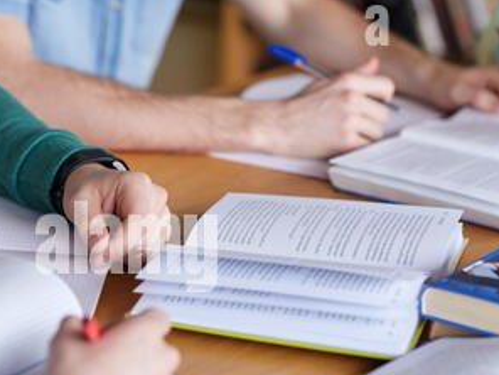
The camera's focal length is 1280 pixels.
sensor-to-point at (257, 117) distance:
1.13 m
the green book at (305, 272) z distance from camera:
0.82 m
which nearer the point at (403, 318) or the wristwatch:
The point at (403, 318)
